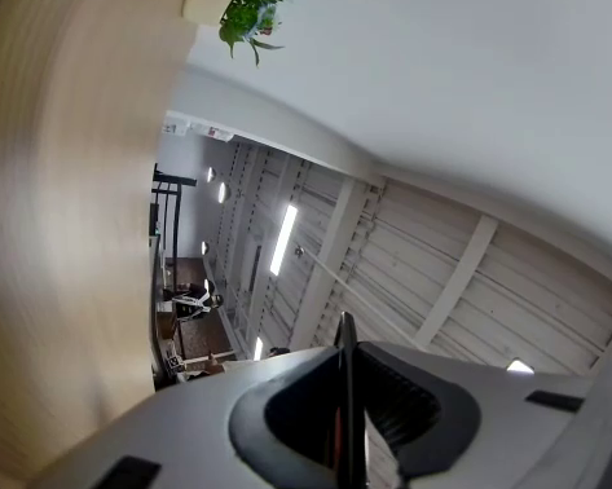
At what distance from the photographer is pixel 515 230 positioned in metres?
1.150

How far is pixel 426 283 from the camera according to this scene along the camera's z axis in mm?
1874

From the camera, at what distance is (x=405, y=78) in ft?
1.450

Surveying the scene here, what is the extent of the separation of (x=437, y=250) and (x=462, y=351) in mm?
1143

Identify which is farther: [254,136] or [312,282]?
[312,282]

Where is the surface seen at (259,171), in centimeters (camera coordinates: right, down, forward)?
(-130.4, -197.9, 518.7)

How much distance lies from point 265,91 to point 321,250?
6.791 feet

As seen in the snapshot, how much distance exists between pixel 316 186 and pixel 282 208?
1.060m

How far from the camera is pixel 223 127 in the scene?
123.9 centimetres

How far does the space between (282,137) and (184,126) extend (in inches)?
41.39

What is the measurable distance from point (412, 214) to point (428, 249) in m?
0.457

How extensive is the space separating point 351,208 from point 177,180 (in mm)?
3794

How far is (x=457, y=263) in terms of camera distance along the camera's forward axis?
1.606 m

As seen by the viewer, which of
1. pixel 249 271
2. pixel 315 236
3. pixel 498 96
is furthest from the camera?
pixel 249 271

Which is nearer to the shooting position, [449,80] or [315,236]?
[449,80]

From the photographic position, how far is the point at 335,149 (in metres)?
1.664

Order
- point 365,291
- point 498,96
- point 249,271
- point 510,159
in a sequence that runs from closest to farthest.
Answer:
1. point 498,96
2. point 510,159
3. point 365,291
4. point 249,271

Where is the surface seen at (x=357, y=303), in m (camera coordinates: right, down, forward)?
(0.733, 0.862, 2.684)

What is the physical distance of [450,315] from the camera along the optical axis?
64.05 inches

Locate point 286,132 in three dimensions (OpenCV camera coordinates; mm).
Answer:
(-170, -847, 1384)

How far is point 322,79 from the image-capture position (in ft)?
2.214

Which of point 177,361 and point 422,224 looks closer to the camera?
point 177,361

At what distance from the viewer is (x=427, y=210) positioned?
6.150 ft
